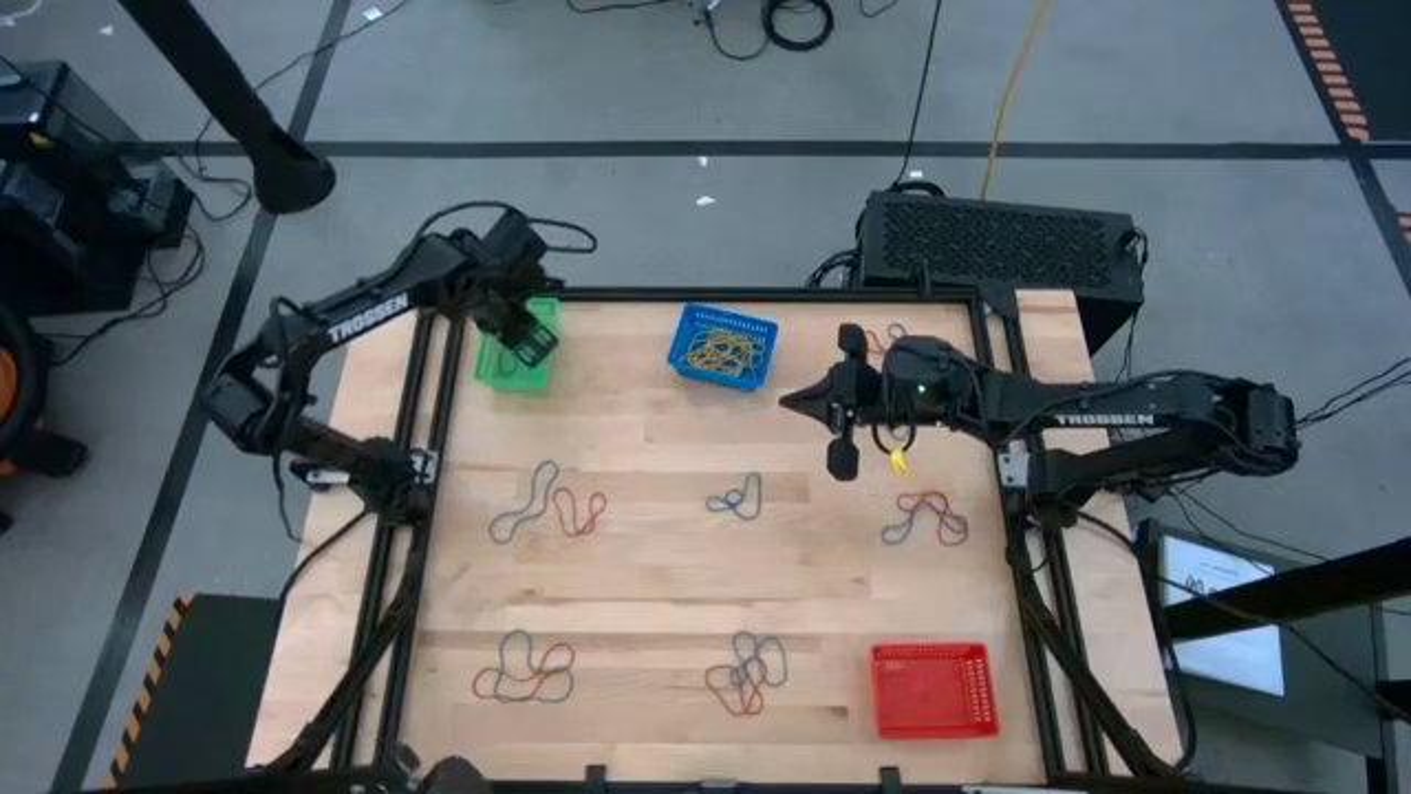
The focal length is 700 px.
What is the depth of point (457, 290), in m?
0.782
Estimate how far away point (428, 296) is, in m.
0.769
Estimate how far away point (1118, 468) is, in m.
0.818
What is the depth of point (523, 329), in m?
0.964
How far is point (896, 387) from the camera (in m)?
0.815
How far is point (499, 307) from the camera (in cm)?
89.2
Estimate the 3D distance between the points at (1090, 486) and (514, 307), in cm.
77.1
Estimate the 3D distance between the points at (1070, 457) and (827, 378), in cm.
33.2
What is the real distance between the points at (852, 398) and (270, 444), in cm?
59.7
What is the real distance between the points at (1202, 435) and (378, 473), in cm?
92.8
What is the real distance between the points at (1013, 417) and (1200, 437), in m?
0.171
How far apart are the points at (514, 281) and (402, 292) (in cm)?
20.3
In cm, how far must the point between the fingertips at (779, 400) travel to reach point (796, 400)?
2.8
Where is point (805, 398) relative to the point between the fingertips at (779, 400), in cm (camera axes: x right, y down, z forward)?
3.2, -0.3, -1.4
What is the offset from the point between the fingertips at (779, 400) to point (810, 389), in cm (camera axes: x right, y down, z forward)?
3.6, -1.4, -2.4
